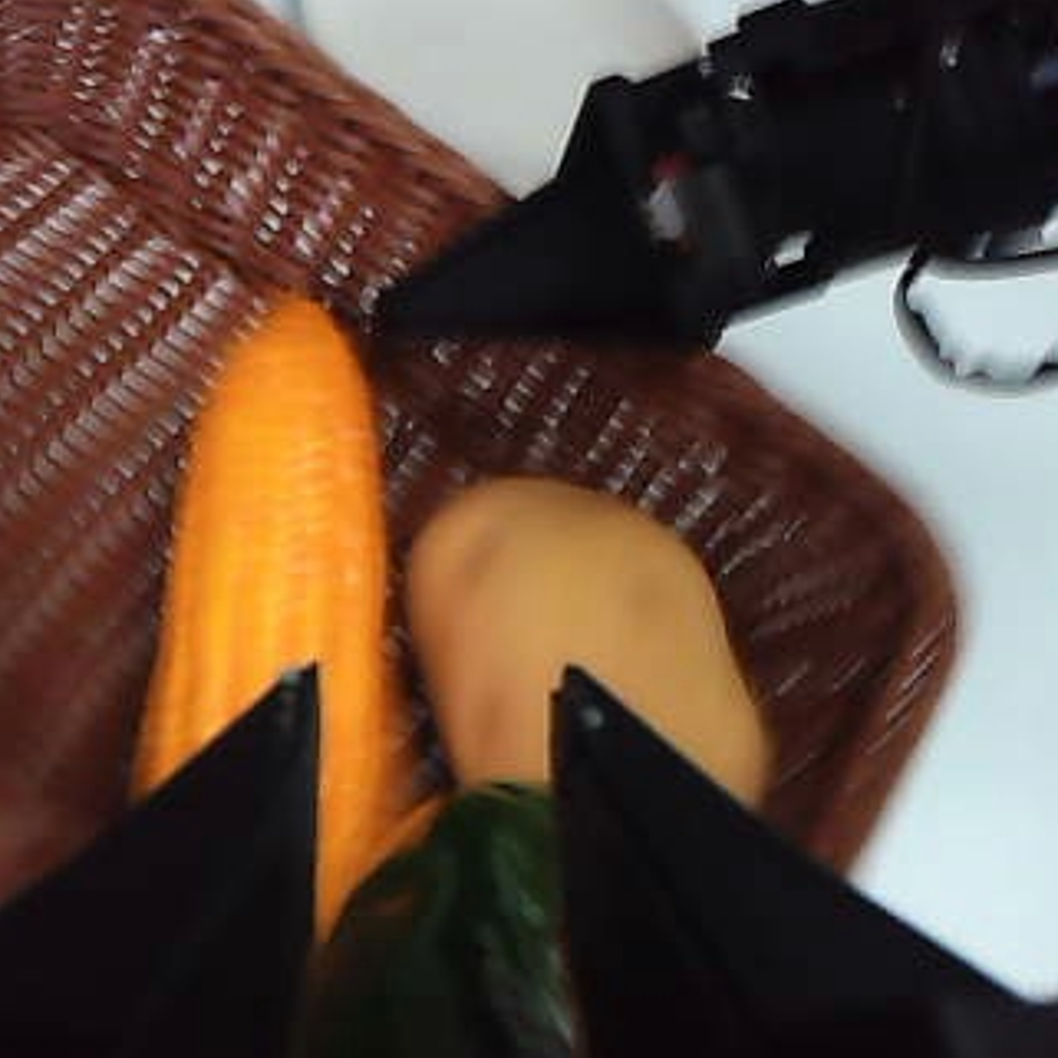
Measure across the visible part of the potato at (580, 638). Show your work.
Real size ≈ 7.4 cm
Edge pixels: (410, 628), (729, 647)
Size in the image = √((729 - 410)² + (647 - 628)²) = 320 px
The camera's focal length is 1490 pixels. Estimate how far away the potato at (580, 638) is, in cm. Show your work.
Distance = focal length · real size / size in the image = 1490 · 7.4 / 320 = 34.5 cm
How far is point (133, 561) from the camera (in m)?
0.394
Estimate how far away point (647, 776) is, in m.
0.106
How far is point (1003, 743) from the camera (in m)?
0.527
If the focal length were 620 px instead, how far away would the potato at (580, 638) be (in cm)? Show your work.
Distance = focal length · real size / size in the image = 620 · 7.4 / 320 = 14.3 cm
